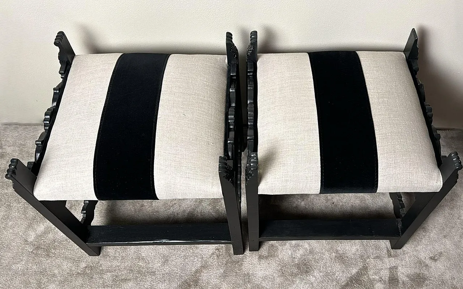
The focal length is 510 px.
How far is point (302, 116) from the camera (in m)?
1.250
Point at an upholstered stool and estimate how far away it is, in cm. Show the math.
Location: (138, 143)
Endpoints: (6, 177), (240, 117)
Span in pixels = √((240 − 6)² + (177 − 117)²) = 242 px
Physical span ≈ 59.3 cm
Distance from the camera = focal length × physical span ÷ span in pixels = 510 × 59.3 ÷ 242 = 125.0 cm
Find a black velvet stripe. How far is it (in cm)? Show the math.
Location: (130, 128)
Endpoints: (118, 199), (142, 53)
Span in pixels = √((142 − 118)² + (199 − 53)²) = 148 px
Physical span ≈ 35.7 cm
Distance from the camera = focal length × physical span ÷ span in pixels = 510 × 35.7 ÷ 148 = 123.0 cm
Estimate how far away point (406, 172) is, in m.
1.193
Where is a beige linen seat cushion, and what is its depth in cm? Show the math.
Location: (173, 130)
Endpoints: (47, 147), (224, 112)
Span in pixels = √((224 − 47)² + (147 − 112)²) = 180 px
Physical span ≈ 43.8 cm
Distance from the camera = focal length × physical span ÷ span in pixels = 510 × 43.8 ÷ 180 = 124.1 cm
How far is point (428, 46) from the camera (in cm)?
141.9
